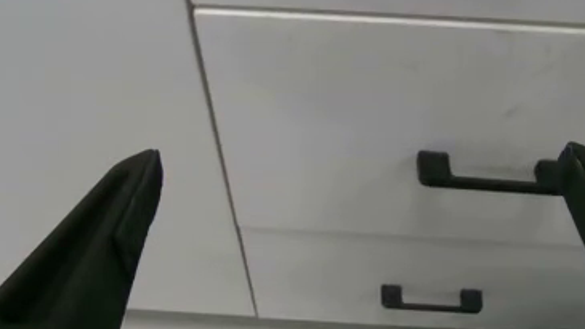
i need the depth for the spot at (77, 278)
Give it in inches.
Roughly 3.5 inches
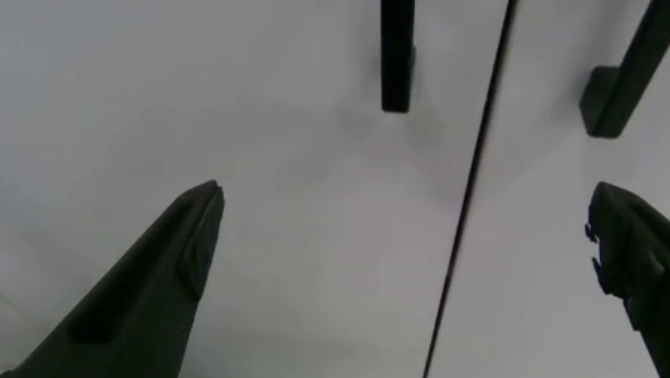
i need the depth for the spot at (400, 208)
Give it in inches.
Roughly 9.9 inches
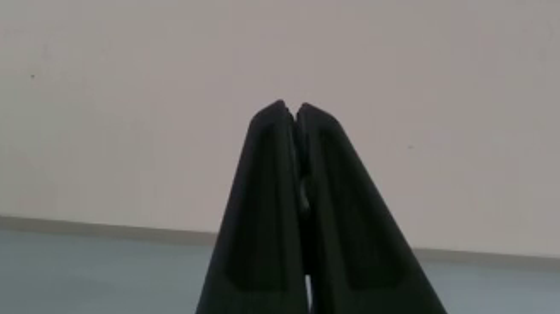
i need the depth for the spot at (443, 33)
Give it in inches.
Roughly 15.7 inches
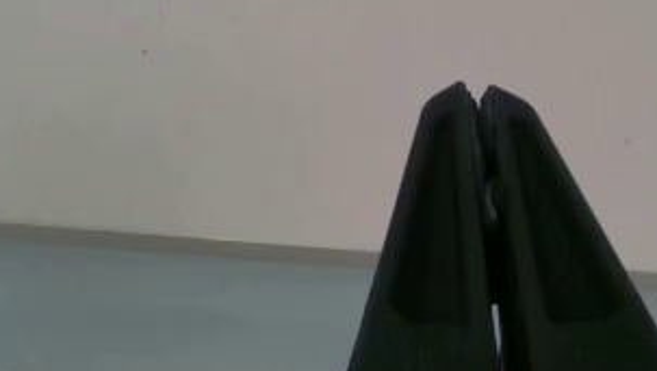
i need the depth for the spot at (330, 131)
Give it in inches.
Roughly 13.4 inches
